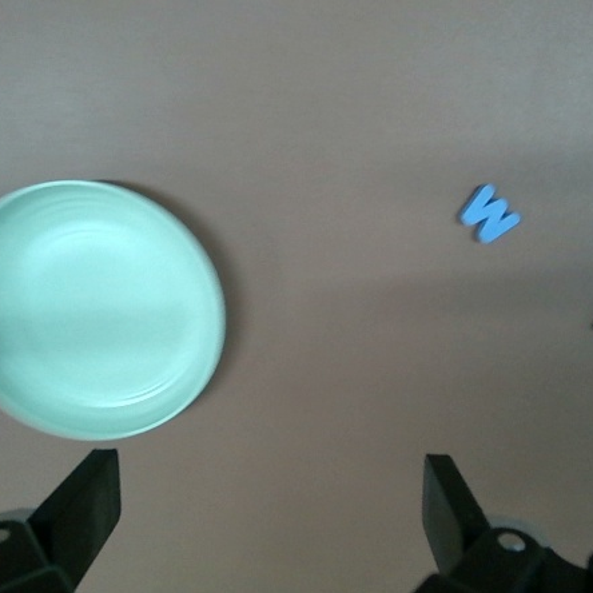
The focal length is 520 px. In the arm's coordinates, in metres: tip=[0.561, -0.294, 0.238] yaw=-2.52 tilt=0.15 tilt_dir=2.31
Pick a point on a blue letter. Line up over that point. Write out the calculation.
Blue letter: pixel (482, 210)
Going straight down, the gripper lands at: (285, 288)
Gap right in the picture ≈ 0.150 m
Gap up in the picture ≈ 0.059 m
Picture right, in the arm's axes = (cos(yaw), sin(yaw)) = (cos(-2.52), sin(-2.52)) = (-0.813, -0.582)
Picture up, in the arm's axes = (-sin(yaw), cos(yaw)) = (0.582, -0.813)
Move = gap right · picture right + gap up · picture up = 0.150 · (-0.813, -0.582) + 0.059 · (0.582, -0.813) = (-0.088, -0.135) m
Goal = tip + move = (0.561, -0.294) + (-0.088, -0.135) = (0.473, -0.429) m
Length of the move = √((-0.088)² + (-0.135)²) = 0.161 m
Lined up to begin with (within 0.02 m)? 0.161 ≥ 0.02, so no
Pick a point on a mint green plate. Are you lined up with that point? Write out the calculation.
Mint green plate: pixel (82, 298)
Going straight down, the gripper lands at: (285, 288)
Gap right in the picture ≈ -0.157 m
Gap up in the picture ≈ -0.003 m
Picture right, in the arm's axes = (cos(yaw), sin(yaw)) = (cos(-2.52), sin(-2.52)) = (-0.813, -0.582)
Picture up, in the arm's axes = (-sin(yaw), cos(yaw)) = (0.582, -0.813)
Move = gap right · picture right + gap up · picture up = -0.157 · (-0.813, -0.582) + (-0.003) · (0.582, -0.813) = (0.126, 0.094) m
Goal = tip + move = (0.561, -0.294) + (0.126, 0.094) = (0.687, -0.200) m
Length of the move = √(0.126² + 0.094²) = 0.157 m
Lined up (within 0.02 m)? 0.157 ≥ 0.02, so no
